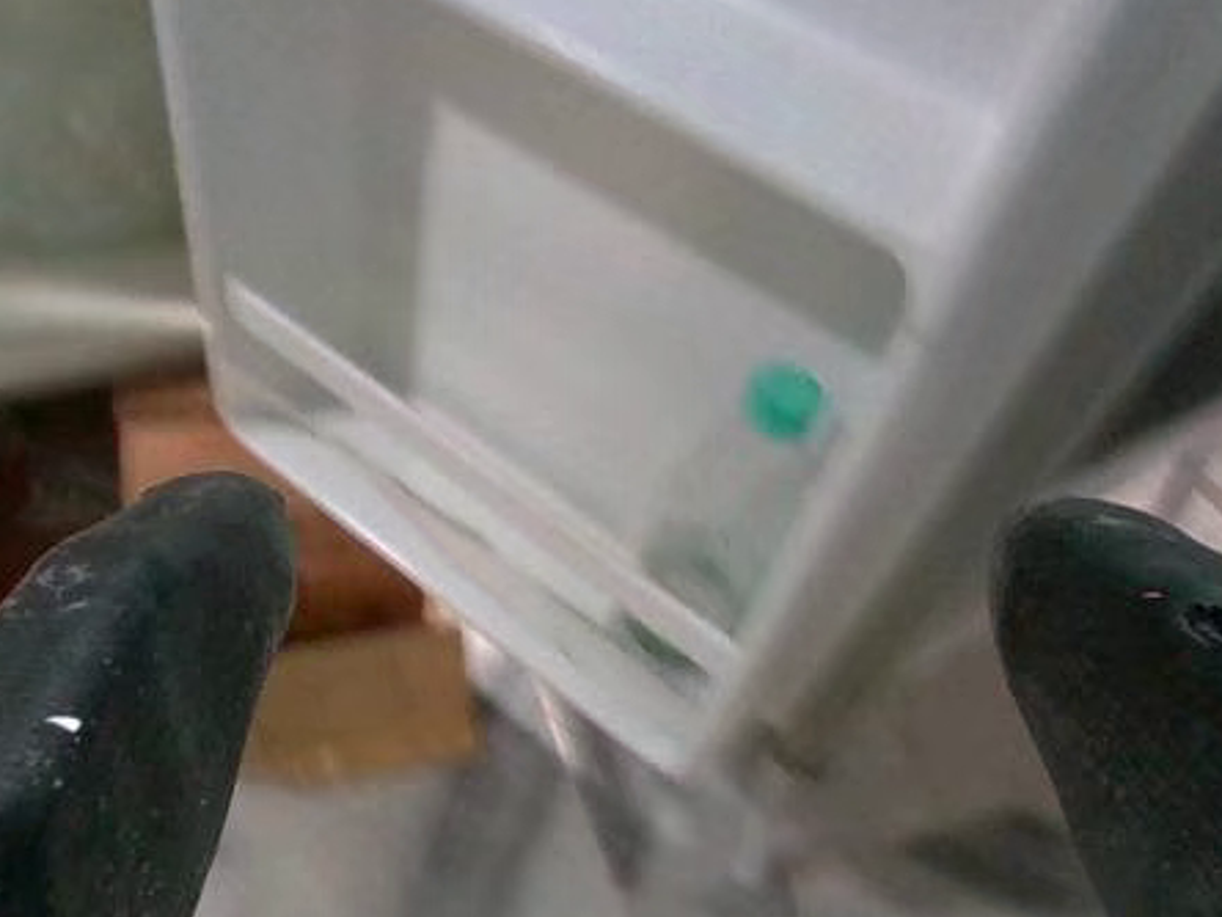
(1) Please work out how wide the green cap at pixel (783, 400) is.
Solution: The green cap at pixel (783, 400): about 3 centimeters.
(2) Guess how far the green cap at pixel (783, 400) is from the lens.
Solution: The green cap at pixel (783, 400) sits about 44 centimeters away.
